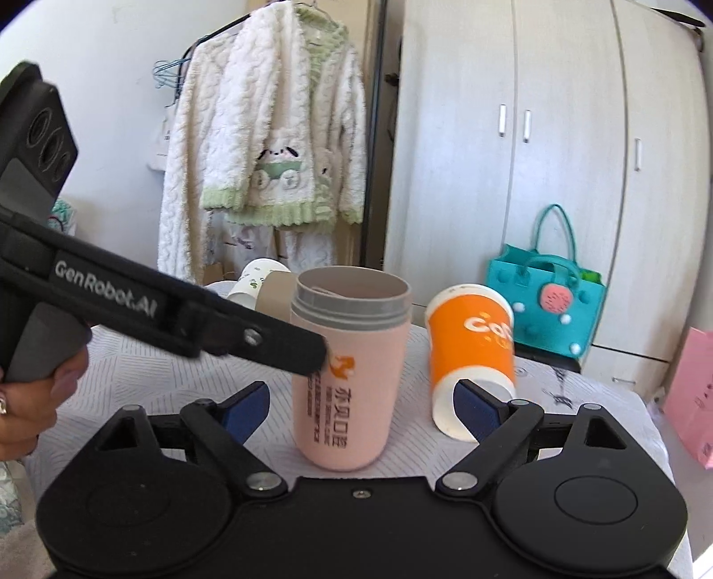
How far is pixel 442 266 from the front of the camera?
3.113 ft

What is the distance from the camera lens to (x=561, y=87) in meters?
0.643

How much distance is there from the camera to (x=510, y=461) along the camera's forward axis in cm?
6.1

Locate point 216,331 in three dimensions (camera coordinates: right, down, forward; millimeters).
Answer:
(-40, 6, 88)

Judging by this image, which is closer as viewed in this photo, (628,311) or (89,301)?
(89,301)

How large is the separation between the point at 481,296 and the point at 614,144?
83.1 centimetres

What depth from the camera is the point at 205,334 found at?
0.084 m

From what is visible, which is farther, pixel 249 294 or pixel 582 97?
pixel 582 97

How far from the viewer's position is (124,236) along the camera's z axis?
43.86 inches

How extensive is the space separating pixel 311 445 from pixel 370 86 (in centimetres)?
105.5

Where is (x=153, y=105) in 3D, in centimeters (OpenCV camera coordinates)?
(-87.3, -87.3, 100.1)

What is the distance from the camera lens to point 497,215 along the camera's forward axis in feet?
2.770

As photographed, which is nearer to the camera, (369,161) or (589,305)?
(589,305)

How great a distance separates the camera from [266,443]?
19.8 cm

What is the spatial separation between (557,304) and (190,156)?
1.039 meters

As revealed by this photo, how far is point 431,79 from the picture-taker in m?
0.782

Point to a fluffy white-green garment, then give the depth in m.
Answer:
(268, 147), 0.677 m

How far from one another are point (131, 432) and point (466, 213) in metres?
0.938
